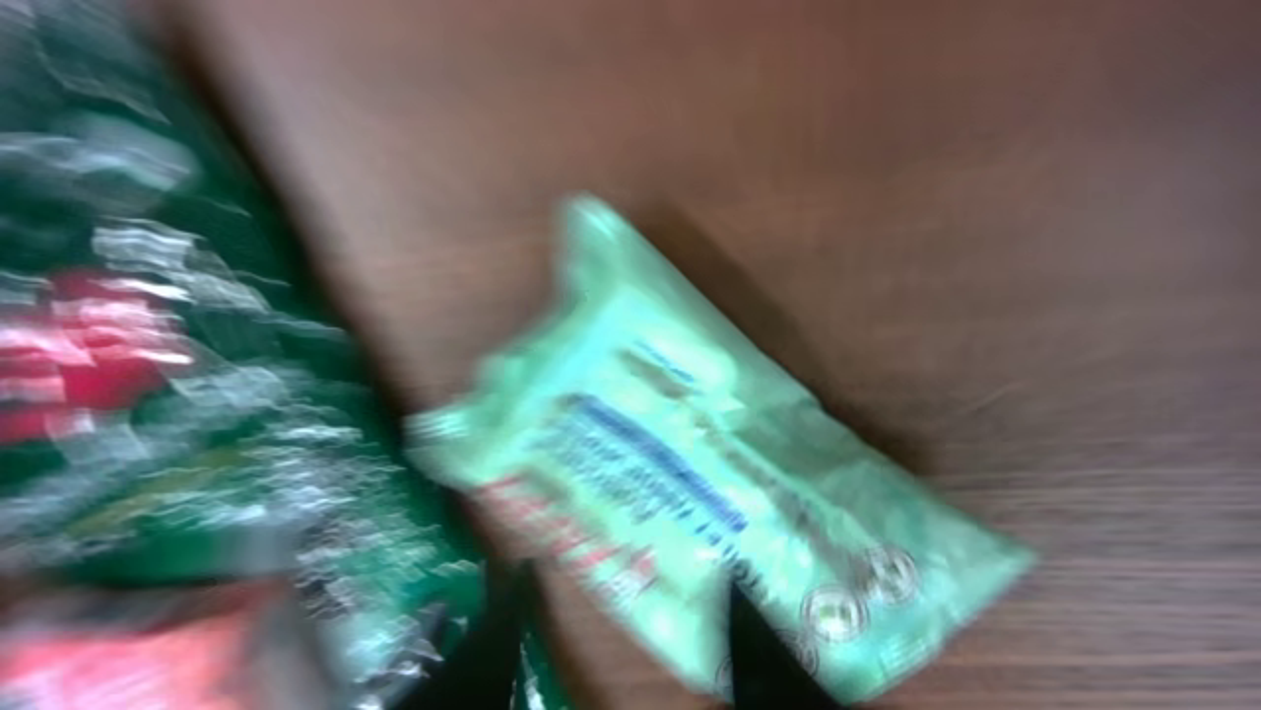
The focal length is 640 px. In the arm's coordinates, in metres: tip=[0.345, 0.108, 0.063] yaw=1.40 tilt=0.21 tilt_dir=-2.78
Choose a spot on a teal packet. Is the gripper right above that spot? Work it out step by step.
Teal packet: at (637, 440)
Where the gripper would land: (646, 469)
Error right in the image ≈ -0.002 m
Error up in the image ≈ 0.007 m
Image right, in the arm's axes = (cos(yaw), sin(yaw)) = (cos(1.40), sin(1.40)) = (0.170, 0.985)
Image up, in the arm's axes = (-sin(yaw), cos(yaw)) = (-0.985, 0.170)
Move = error right · image right + error up · image up = -0.002 · (0.170, 0.985) + 0.007 · (-0.985, 0.170) = (-0.007, -0.001) m
Goal = tip + move = (0.345, 0.108) + (-0.007, -0.001) = (0.338, 0.107) m
Length of the move = √((-0.007)² + (-0.001)²) = 0.007 m
Lined up (within 0.02 m)? 0.007 < 0.02, so yes
